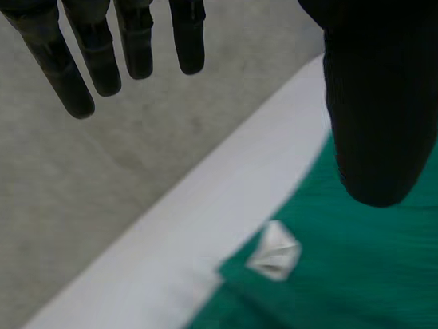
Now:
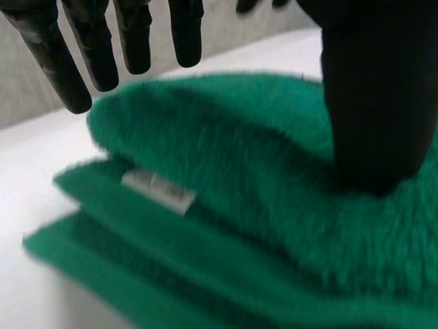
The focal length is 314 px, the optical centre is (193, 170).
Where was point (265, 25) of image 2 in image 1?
[291, 62]
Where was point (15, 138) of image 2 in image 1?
[132, 245]
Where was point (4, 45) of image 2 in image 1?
[96, 171]
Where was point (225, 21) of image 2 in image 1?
[257, 74]
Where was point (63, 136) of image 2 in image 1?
[174, 228]
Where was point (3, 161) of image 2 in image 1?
[136, 270]
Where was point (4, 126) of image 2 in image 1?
[114, 238]
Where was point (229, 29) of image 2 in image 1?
[263, 80]
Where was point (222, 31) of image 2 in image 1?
[258, 84]
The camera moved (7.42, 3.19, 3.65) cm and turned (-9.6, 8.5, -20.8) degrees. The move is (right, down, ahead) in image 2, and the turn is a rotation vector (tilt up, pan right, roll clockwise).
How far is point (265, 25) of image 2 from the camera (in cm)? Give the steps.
Same point in image 1: (291, 62)
Lens distortion: small
Corrected for the turn = (291, 62) rotated by (9.6, -8.5, 20.8) degrees = (289, 42)
Shift in x = 289 - 265 = 24 px
Pixels from centre = 289 - 193 = 96 px
Depth = (focal length * move right - pixels from centre * move ahead) / shift = (314 * 7.42 - 96 * 3.65) / 24 = (2329.88 - 350.4) / 24 = 1979.48 / 24 = 82.5 cm
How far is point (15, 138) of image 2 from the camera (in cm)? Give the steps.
Same point in image 1: (132, 245)
Lens distortion: small
Corrected for the turn = (132, 245) rotated by (9.6, -8.5, 20.8) degrees = (70, 159)
Shift in x = 70 - 15 = 55 px
Pixels from centre = 70 - 193 = -123 px
Depth = (focal length * move right - pixels from centre * move ahead) / shift = (314 * 7.42 - (-123) * 3.65) / 55 = (2329.88 - (-448.95)) / 55 = 2778.83 / 55 = 50.5 cm
